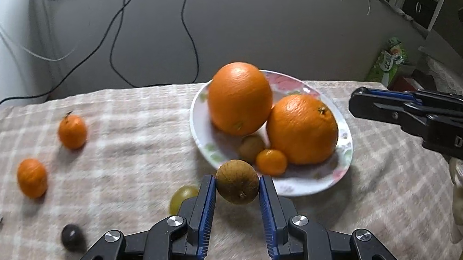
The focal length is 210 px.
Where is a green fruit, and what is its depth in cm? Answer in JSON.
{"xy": [181, 193], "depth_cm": 14.9}
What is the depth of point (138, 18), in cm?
40.8
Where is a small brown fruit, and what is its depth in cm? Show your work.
Position in the image: (236, 176)
Edges: (237, 159), (237, 204)
Apparent size = 204 - 159 = 45 px
True size ≈ 2.6 cm
Distance from the camera = focal length · true size / apparent size = 210 · 2.6 / 45 = 12.1 cm
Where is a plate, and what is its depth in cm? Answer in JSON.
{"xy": [217, 145], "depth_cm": 19.4}
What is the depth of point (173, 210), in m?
0.141
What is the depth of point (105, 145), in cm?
19.5
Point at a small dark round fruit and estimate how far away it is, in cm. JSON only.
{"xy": [73, 240], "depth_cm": 11.1}
